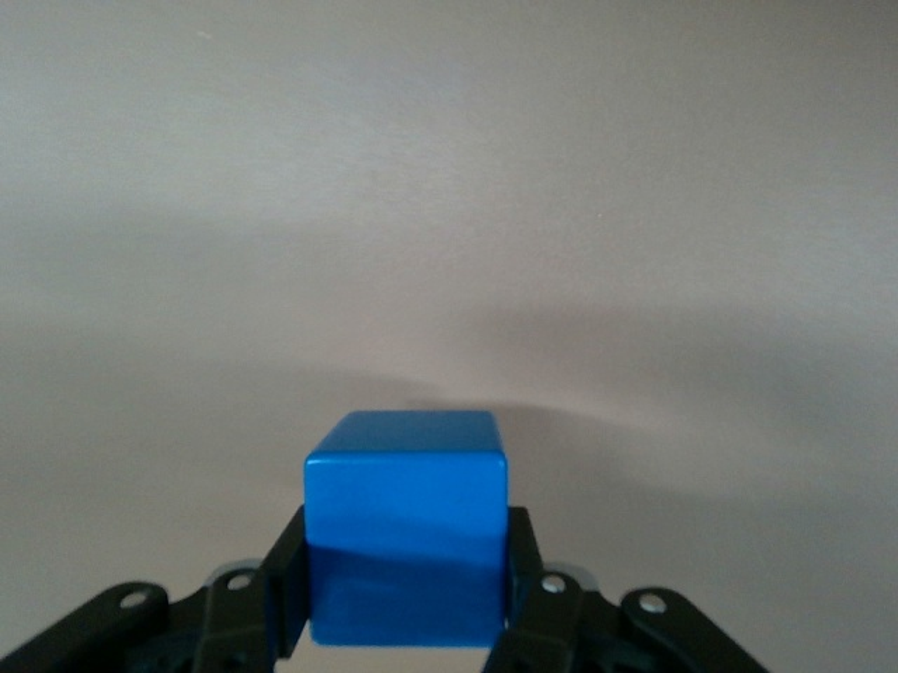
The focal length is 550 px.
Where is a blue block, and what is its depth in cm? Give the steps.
Location: (407, 487)
Edge pixels: (306, 528), (505, 528)
Size in the image = 505 - 306 = 199 px
Real size ≈ 4.7 cm
Depth = focal length * real size / size in the image = 550 * 4.7 / 199 = 13.0 cm
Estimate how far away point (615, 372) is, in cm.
20.9
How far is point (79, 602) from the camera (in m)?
0.265
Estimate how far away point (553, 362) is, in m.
0.211
